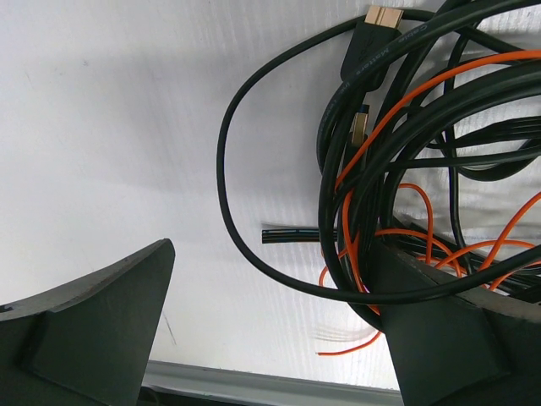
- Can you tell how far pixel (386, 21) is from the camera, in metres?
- 0.106m
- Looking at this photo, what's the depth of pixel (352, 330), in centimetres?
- 20.6cm
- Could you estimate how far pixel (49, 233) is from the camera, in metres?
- 0.216m
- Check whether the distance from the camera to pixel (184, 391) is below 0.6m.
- yes
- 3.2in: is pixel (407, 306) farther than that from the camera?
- yes
